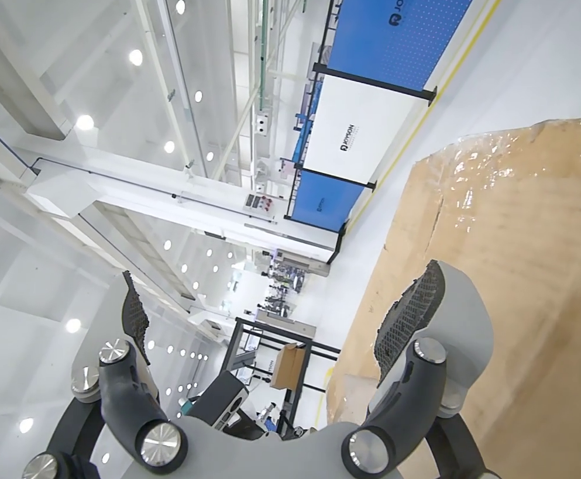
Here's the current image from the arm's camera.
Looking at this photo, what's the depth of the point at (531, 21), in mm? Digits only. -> 1458
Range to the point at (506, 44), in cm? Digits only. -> 166.1
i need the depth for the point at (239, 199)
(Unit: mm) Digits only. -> 4327
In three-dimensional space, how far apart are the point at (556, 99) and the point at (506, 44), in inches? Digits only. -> 28.9
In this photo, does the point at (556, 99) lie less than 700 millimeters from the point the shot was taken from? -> nope
